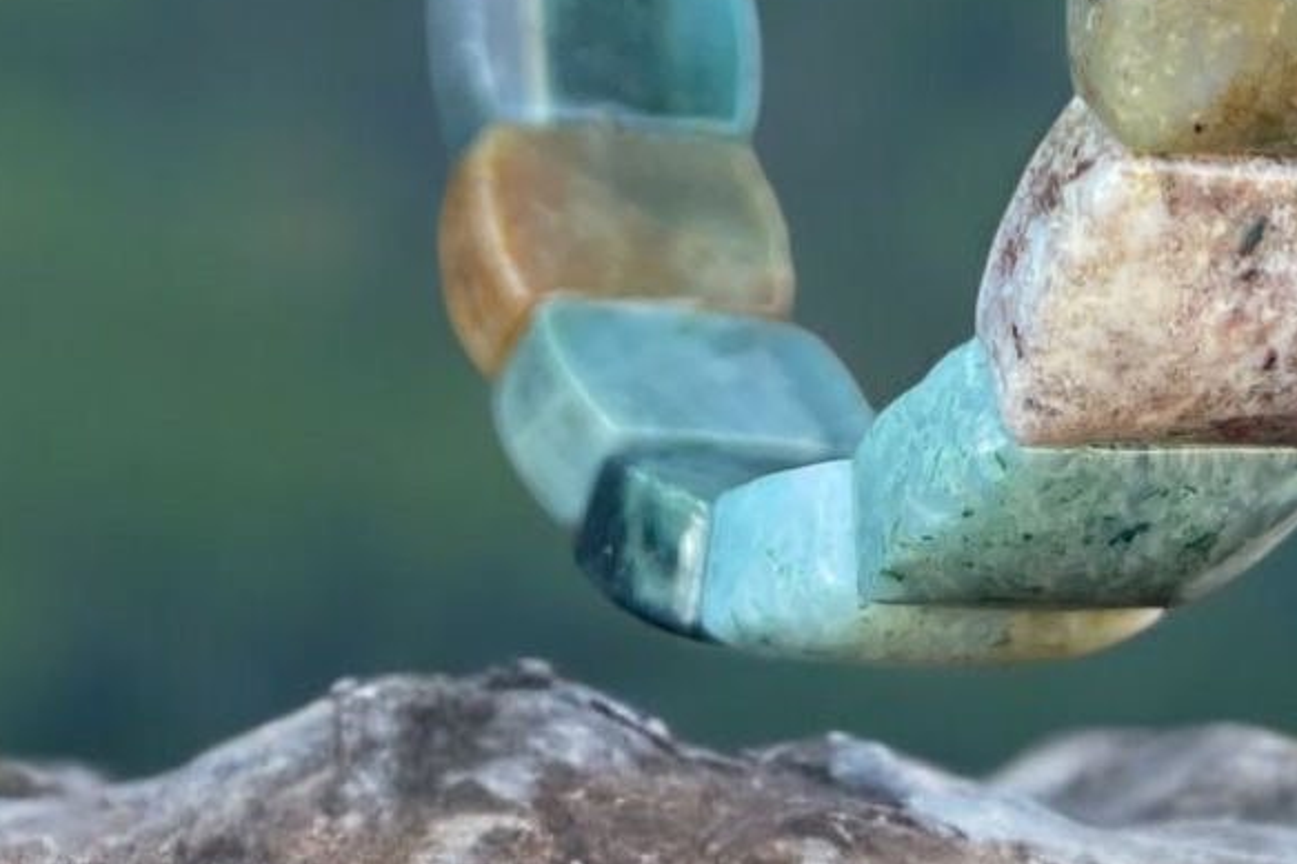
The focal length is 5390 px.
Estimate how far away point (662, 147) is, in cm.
26.6
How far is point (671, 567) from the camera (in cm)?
22.5
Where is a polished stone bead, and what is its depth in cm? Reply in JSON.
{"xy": [1213, 289], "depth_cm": 19.9}
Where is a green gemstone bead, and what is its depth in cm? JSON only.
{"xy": [1060, 503], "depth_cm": 20.1}
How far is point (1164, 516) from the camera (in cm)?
20.3
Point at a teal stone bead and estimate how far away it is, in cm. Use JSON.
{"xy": [829, 603], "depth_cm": 21.2}
